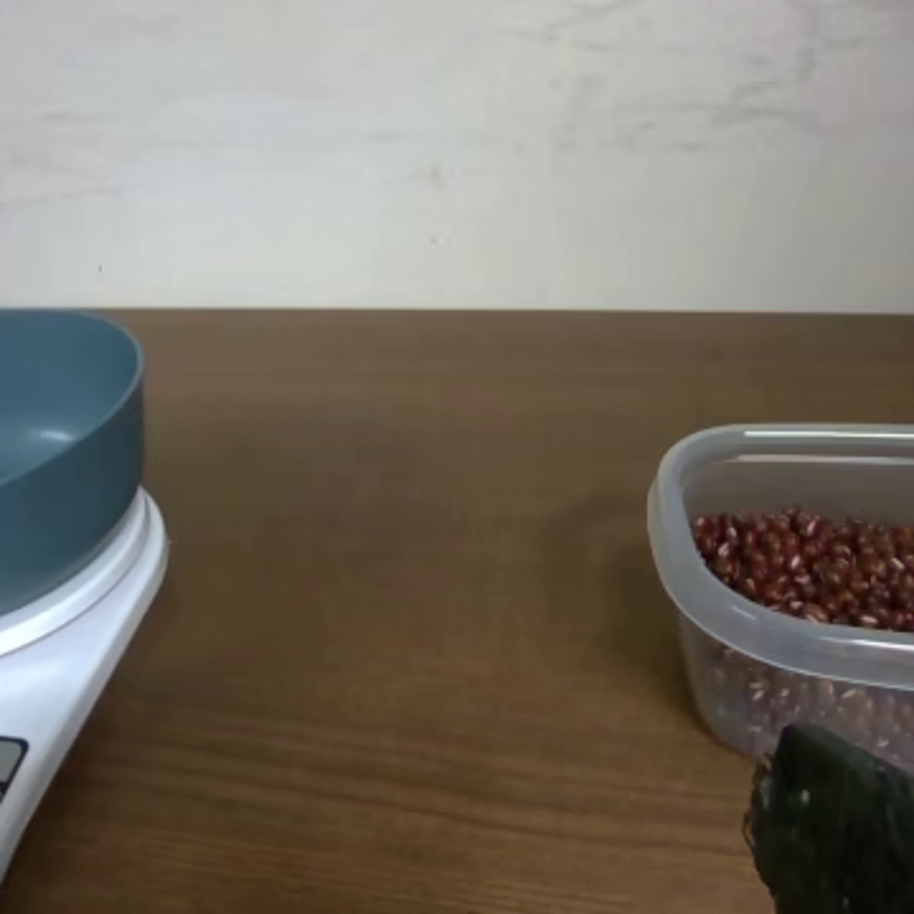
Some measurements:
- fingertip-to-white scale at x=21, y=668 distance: 245 millimeters
